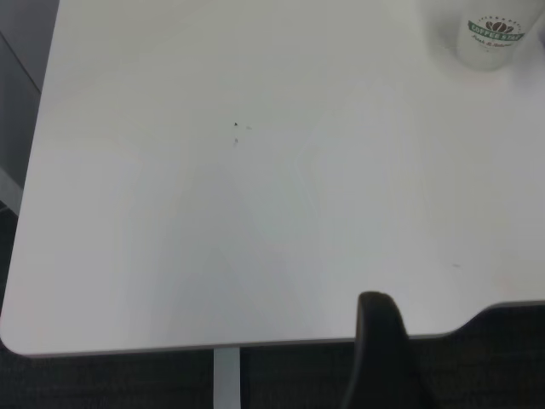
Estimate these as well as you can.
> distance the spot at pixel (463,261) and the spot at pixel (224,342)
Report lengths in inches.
Around 9.3 in, point to point.
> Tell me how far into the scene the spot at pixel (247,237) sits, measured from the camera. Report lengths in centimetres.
Roughly 51.6 cm.
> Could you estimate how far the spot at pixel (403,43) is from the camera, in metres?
0.611 m.
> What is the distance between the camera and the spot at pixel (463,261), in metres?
I'd say 0.497 m.
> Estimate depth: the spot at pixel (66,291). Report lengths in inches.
Somewhere near 19.7 in.
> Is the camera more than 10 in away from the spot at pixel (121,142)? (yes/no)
Yes.
